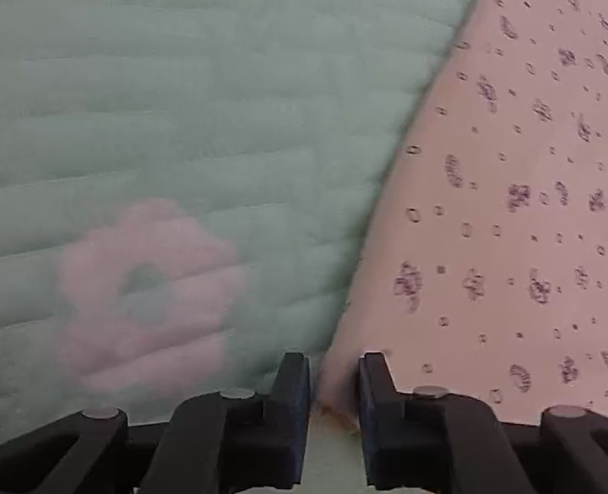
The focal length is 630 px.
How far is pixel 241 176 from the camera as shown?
7.00 inches

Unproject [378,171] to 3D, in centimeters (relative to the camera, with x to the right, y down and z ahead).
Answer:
(2.6, -2.6, 21.5)

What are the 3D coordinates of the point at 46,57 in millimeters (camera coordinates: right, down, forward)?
(-65, -47, 143)

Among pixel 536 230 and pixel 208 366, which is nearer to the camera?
pixel 208 366

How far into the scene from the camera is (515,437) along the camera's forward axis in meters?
0.097

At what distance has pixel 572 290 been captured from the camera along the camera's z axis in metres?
0.277

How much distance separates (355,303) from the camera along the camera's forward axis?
0.630 feet

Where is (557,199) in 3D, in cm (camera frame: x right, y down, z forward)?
(12.1, -2.2, 28.4)

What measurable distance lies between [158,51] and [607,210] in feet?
0.860

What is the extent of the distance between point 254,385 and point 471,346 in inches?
3.49

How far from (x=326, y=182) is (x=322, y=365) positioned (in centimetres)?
5.7

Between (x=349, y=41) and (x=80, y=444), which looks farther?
(x=349, y=41)

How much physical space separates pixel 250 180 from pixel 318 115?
0.037 meters

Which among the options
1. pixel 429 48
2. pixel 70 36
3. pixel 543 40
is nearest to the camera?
pixel 70 36

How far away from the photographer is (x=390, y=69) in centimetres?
22.9

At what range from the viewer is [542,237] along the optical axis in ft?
0.881

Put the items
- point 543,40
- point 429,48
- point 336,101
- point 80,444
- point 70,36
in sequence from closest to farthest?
point 80,444 → point 70,36 → point 336,101 → point 429,48 → point 543,40

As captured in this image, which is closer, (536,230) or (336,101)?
(336,101)

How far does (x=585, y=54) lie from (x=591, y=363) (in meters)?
0.190

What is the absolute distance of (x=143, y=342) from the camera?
15.1cm

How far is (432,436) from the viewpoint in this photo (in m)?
0.102

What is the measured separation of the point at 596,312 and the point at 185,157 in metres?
0.224

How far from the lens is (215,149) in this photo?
0.173m
